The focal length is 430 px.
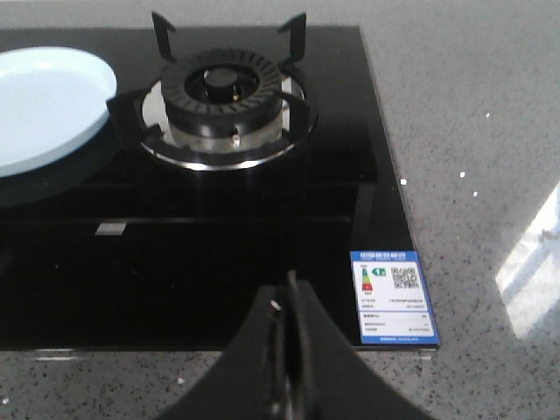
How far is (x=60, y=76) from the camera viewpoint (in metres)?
0.449

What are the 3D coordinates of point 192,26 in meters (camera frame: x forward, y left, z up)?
(0.545, 0.106, 0.218)

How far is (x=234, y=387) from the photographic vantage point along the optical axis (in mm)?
70

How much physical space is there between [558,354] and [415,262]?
97mm

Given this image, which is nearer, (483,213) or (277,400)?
(277,400)

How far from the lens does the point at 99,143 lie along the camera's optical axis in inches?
15.21

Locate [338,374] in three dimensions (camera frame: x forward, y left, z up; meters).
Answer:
(0.072, -0.010, -0.029)

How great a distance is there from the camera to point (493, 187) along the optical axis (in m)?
0.354

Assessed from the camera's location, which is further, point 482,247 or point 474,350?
point 482,247

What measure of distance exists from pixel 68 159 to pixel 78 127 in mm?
42

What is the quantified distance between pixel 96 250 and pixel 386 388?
280mm

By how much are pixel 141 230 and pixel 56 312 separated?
0.076 metres

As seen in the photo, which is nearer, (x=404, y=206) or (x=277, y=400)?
(x=277, y=400)

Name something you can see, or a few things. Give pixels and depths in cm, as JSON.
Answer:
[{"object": "energy label", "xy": [394, 298], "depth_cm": 27.8}]

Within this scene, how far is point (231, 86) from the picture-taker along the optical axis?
385mm

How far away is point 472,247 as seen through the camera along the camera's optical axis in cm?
31.4

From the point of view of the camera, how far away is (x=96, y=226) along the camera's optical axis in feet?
1.058

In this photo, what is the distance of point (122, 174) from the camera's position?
0.359 m
